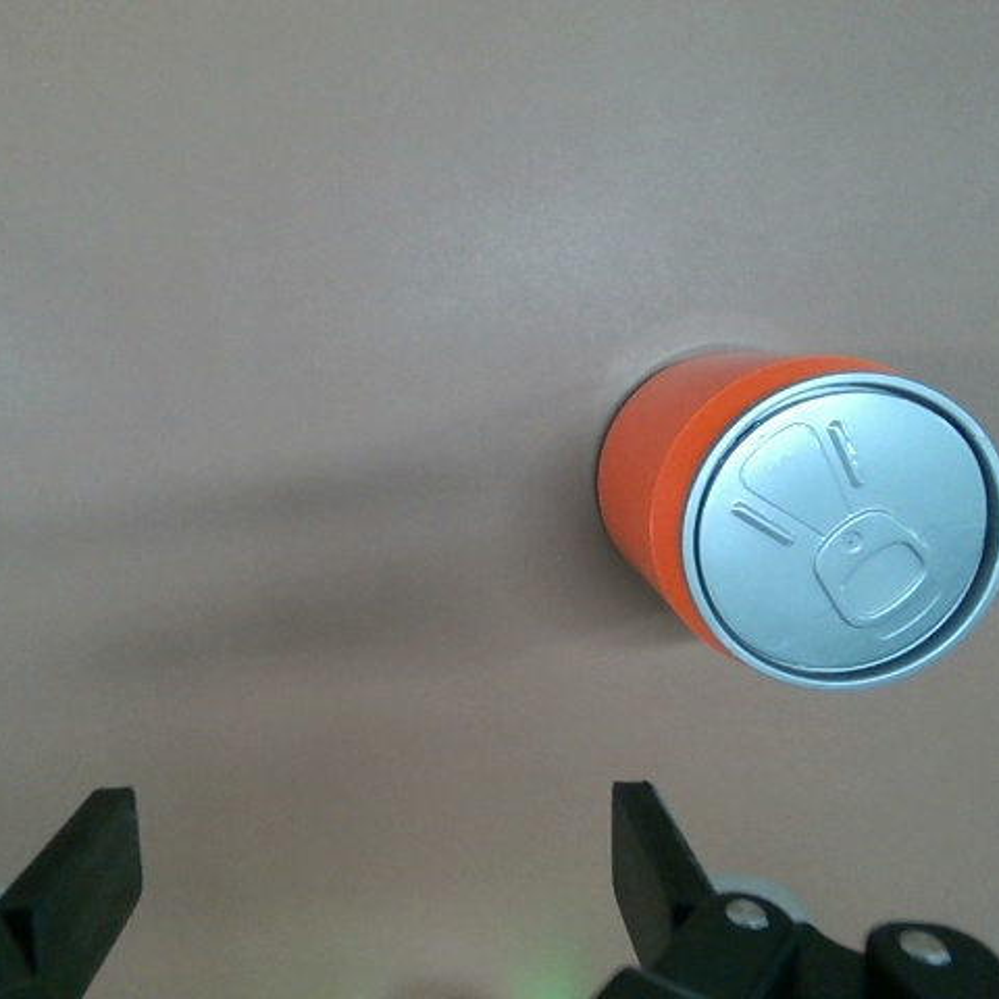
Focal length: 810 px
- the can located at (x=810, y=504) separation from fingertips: 32.4 cm
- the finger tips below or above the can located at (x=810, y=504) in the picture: below
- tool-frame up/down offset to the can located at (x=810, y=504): 3.0 cm up
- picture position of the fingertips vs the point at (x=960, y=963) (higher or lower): higher
